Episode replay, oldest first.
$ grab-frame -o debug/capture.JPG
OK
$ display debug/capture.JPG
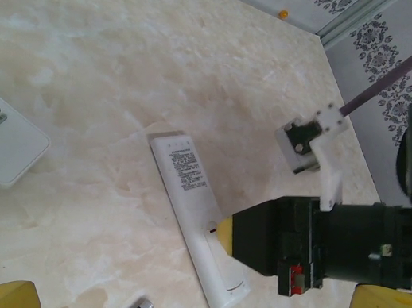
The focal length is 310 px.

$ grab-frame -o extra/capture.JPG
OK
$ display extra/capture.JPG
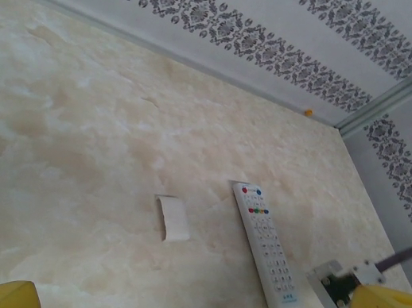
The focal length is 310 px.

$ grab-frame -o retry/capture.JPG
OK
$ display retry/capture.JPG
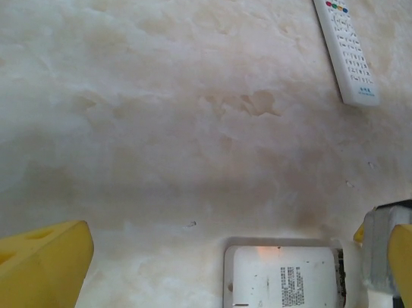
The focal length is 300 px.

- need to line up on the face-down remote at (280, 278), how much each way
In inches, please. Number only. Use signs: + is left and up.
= -1.2, -4.6
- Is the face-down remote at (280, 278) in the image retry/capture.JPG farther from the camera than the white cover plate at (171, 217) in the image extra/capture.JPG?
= No.
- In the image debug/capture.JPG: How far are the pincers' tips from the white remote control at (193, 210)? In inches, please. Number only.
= 8.8
